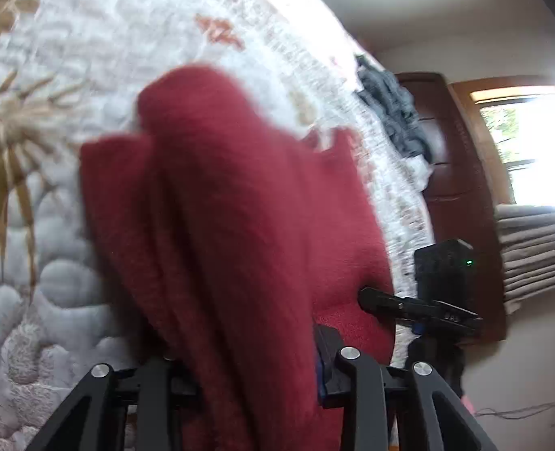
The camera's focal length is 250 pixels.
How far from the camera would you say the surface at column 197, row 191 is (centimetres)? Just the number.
6.6
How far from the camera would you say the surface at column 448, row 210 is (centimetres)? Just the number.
108.3
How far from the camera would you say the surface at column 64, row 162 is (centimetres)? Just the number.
7.2
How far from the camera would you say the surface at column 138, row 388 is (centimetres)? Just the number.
5.9
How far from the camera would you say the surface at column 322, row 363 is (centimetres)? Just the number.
7.7
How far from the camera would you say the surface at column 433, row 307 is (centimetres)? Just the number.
15.9
